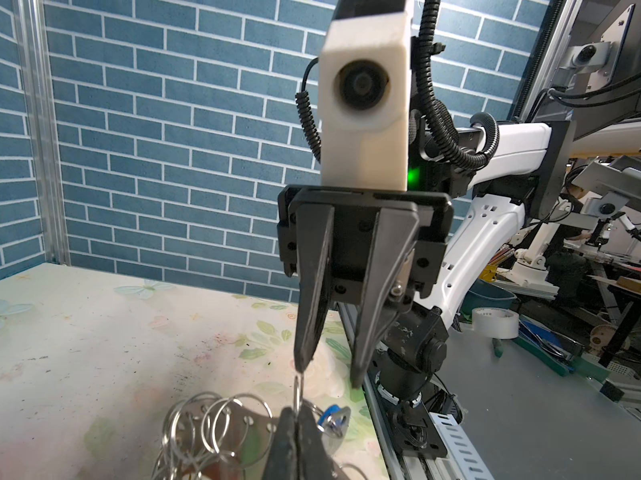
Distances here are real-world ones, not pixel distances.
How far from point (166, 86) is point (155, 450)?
2.022ft

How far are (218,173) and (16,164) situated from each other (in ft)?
1.331

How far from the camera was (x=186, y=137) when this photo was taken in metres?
0.592

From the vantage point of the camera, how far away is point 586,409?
0.528 meters

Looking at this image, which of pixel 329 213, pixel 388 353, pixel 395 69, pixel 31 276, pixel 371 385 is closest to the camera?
pixel 395 69

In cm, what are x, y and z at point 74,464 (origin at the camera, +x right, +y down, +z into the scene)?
(-24.9, 21.1, 23.1)

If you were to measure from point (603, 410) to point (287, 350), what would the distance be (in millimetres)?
599

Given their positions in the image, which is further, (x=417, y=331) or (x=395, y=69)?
(x=417, y=331)

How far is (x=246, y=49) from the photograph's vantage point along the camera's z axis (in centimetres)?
56.1

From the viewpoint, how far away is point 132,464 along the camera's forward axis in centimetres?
24.5

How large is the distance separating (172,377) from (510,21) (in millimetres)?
850

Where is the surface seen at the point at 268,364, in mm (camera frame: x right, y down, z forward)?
(-90, 197, 433)

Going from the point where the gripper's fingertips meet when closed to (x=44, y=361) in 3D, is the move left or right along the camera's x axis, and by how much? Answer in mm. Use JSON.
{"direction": "left", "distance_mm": 377}

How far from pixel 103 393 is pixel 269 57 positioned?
614mm

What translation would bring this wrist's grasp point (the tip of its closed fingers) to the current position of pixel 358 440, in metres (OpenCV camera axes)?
(0.059, 0.190, 0.255)

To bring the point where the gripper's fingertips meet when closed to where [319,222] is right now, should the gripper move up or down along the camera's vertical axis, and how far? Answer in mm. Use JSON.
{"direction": "up", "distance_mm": 66}

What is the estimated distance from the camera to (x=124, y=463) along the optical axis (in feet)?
0.800

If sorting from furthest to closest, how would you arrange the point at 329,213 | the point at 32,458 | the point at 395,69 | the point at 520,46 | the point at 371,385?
1. the point at 520,46
2. the point at 371,385
3. the point at 32,458
4. the point at 329,213
5. the point at 395,69

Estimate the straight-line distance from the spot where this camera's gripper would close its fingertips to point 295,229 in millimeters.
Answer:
93

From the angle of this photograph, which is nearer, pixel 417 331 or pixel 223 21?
pixel 417 331

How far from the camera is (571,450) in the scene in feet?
1.379

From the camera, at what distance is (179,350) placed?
41.1 centimetres

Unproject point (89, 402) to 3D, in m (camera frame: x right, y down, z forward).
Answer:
(-0.287, 0.188, 0.293)

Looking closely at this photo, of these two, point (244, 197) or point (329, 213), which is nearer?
point (329, 213)

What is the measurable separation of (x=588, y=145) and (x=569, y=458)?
0.413 m

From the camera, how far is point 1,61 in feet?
1.561

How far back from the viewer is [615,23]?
0.632 m
